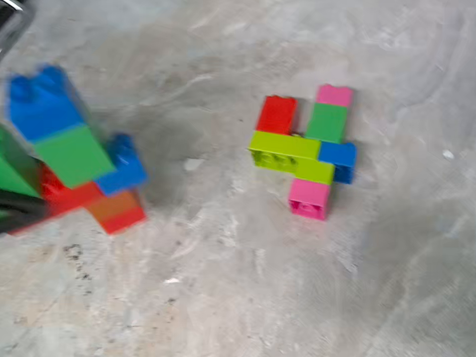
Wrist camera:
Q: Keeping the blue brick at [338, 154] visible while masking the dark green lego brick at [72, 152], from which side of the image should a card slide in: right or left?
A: left
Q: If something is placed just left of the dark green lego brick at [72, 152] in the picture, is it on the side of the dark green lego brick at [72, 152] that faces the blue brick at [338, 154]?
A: no
